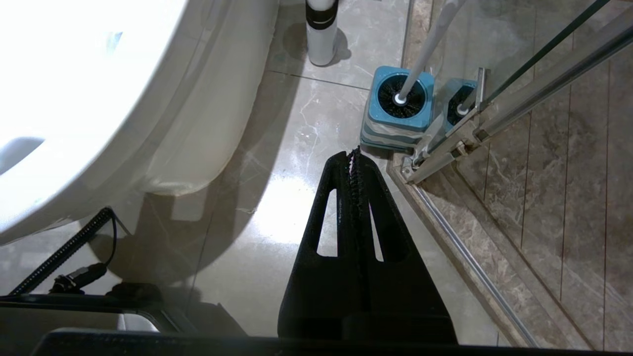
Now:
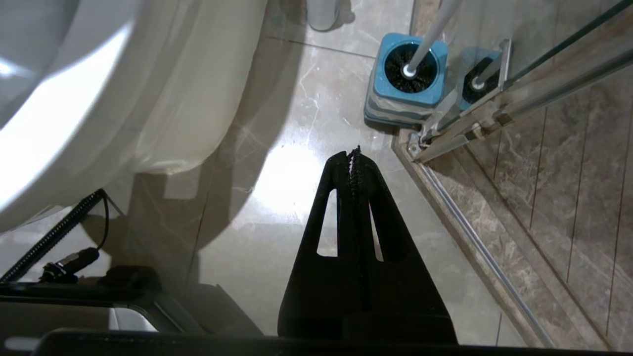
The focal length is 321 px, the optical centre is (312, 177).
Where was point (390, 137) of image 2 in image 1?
[385, 162]
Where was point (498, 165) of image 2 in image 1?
[487, 187]
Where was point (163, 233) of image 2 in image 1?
[167, 252]
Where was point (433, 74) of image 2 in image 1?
[422, 102]
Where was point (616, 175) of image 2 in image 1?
[599, 196]
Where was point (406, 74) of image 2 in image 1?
[398, 101]
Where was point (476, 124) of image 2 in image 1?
[460, 142]
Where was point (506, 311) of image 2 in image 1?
[503, 330]
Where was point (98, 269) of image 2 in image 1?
[102, 287]
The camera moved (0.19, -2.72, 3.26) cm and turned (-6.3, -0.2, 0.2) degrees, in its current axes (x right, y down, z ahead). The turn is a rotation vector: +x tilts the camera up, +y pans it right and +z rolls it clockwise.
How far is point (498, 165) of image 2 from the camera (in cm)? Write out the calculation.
Same point in image 1: (487, 187)
Lens distortion: small
Without the rotation = (487, 187) rotated by (6.3, 0.2, -0.2) degrees = (489, 151)
Disparity in y = 151 − 165 = -14 px
Pixels from centre = 151 − 177 = -26 px
Depth = (focal length × move down − pixels from centre × move ahead) / disparity = (321 × (-2.72) − (-26) × 3.26) / (-14) = (-873.12 − (-84.76)) / (-14) = -788.36 / (-14) = 56.3 cm
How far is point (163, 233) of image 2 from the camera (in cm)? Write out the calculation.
Same point in image 1: (167, 252)
Lens distortion: small
Without the rotation = (167, 252) rotated by (6.3, 0.2, -0.2) degrees = (171, 216)
Disparity in y = 216 − 233 = -17 px
Pixels from centre = 216 − 177 = 39 px
Depth = (focal length × move down − pixels from centre × move ahead) / disparity = (321 × (-2.72) − 39 × 3.26) / (-17) = (-873.12 − 127.14) / (-17) = -1000.26 / (-17) = 58.8 cm
